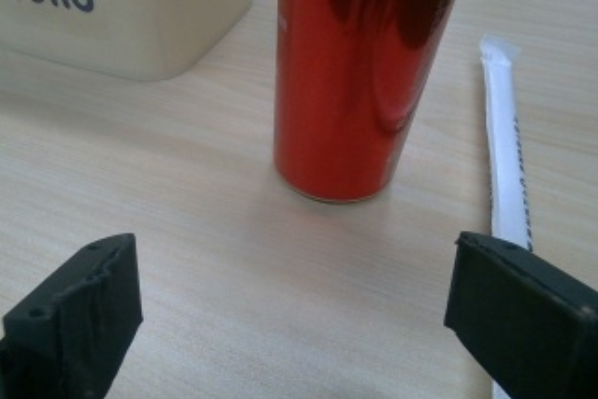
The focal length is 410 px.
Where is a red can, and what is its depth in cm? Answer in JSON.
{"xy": [356, 47], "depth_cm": 12.9}
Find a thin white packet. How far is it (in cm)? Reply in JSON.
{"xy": [500, 60], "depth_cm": 23.9}
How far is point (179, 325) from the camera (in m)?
0.144
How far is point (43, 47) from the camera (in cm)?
24.9
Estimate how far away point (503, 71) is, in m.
0.231
